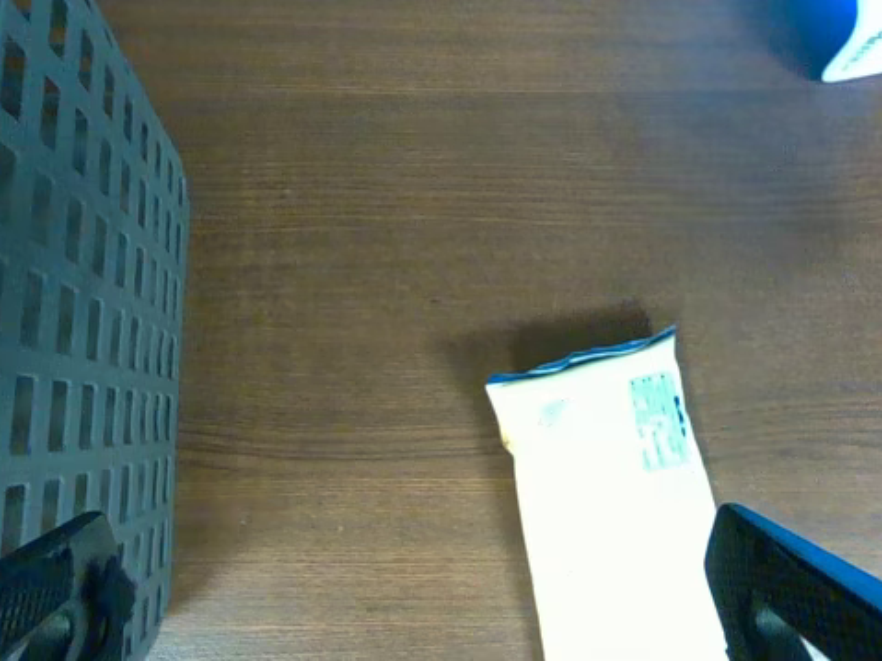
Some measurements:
Query: How far is the dark grey basket at (28,440) from where the fingertips are?
Result: 0.182 m.
